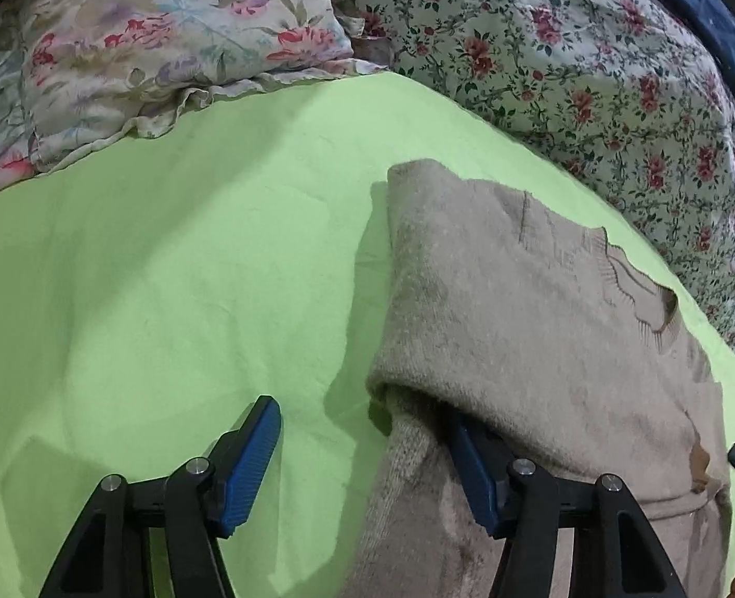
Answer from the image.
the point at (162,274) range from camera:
0.143 m
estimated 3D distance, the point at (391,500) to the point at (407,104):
0.349 m
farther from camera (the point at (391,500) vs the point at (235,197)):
The point at (235,197)
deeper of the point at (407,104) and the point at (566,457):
The point at (407,104)
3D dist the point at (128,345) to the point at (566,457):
0.219 m
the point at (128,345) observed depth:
0.119 m
